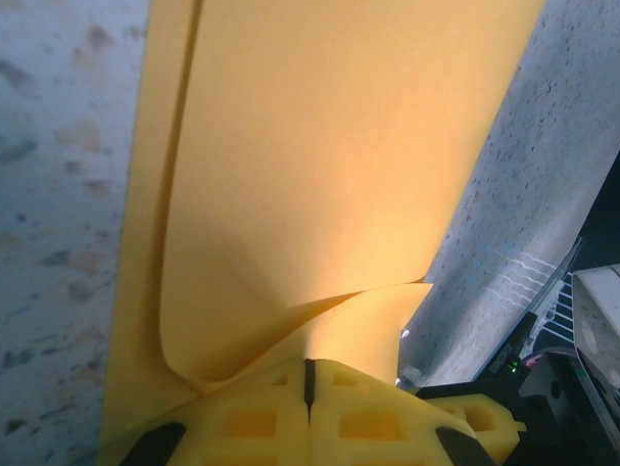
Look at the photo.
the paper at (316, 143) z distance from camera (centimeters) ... 6.7
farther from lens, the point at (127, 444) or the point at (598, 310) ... point at (598, 310)
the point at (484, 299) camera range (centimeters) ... 22.7
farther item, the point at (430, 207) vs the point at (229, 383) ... point at (430, 207)
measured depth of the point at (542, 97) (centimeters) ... 15.2
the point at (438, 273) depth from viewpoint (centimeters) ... 14.4
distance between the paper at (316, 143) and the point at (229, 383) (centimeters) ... 4.7
